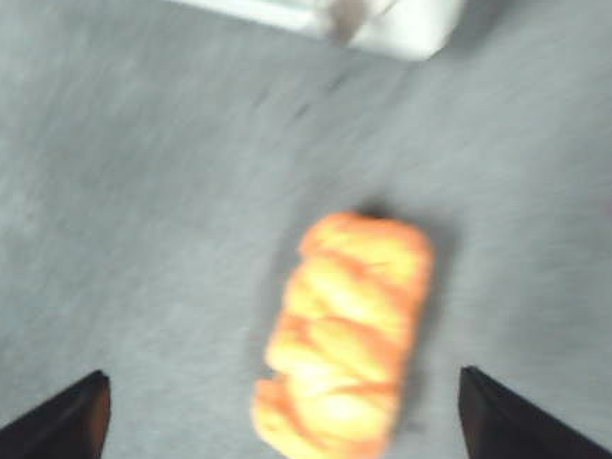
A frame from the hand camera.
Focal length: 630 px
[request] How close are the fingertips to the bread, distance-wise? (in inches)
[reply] 5.6in
